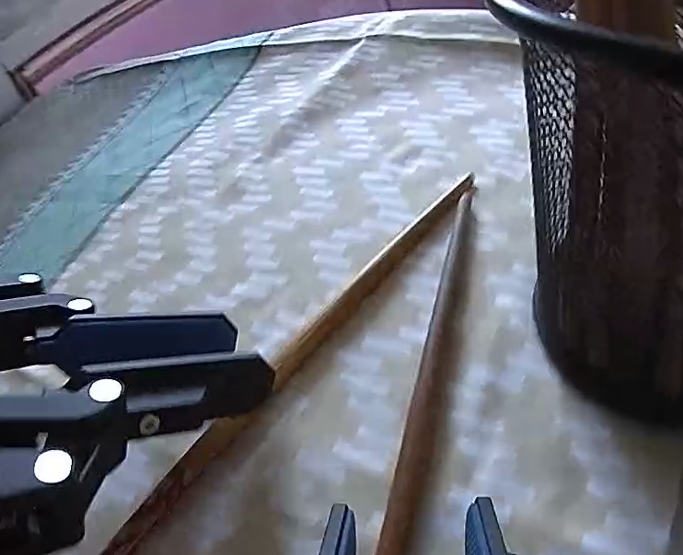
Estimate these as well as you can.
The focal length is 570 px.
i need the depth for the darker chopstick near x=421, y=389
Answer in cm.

14.6 cm from the camera.

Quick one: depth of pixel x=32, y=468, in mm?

Maybe 82 mm.

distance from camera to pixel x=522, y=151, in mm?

I'd estimate 215 mm.

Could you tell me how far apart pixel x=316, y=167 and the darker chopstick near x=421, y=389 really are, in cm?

Looks like 13.1 cm.

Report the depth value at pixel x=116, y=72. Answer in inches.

Roughly 17.6 in from the viewpoint.

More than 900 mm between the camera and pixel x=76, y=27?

Nope

